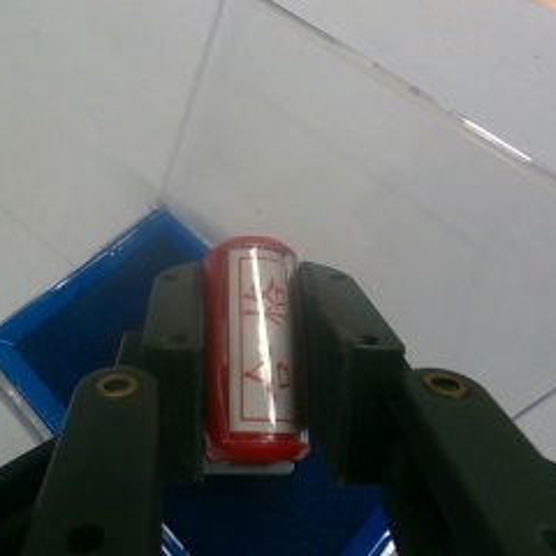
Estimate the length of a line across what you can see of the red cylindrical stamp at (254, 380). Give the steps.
Real span ≈ 4.5 cm
Edge pixels: (251, 237), (257, 464)
Apparent span = √((257 − 251)² + (464 − 237)²) = 227 px
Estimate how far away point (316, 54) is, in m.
0.268
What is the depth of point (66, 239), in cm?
20.9
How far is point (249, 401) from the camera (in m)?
0.087
